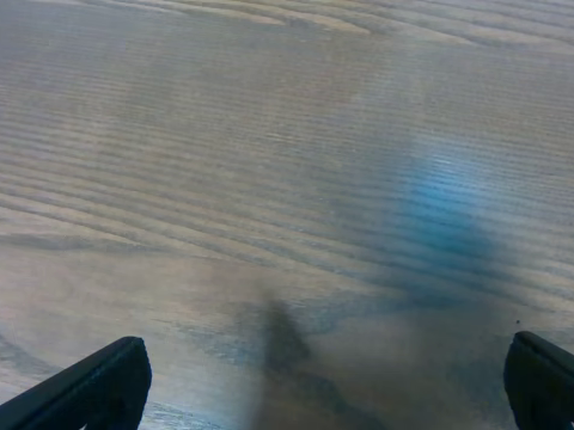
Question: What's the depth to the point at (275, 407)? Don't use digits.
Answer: sixteen centimetres

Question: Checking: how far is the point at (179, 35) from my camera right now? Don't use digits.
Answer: twenty-eight centimetres

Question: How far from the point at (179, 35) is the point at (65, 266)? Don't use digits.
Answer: eighteen centimetres

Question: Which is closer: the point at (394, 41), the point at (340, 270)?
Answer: the point at (340, 270)

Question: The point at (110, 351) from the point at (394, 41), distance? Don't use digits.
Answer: twenty-six centimetres

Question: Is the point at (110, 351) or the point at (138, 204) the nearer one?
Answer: the point at (110, 351)

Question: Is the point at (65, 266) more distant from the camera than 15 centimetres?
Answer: yes

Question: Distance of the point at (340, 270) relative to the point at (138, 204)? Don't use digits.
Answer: twelve centimetres

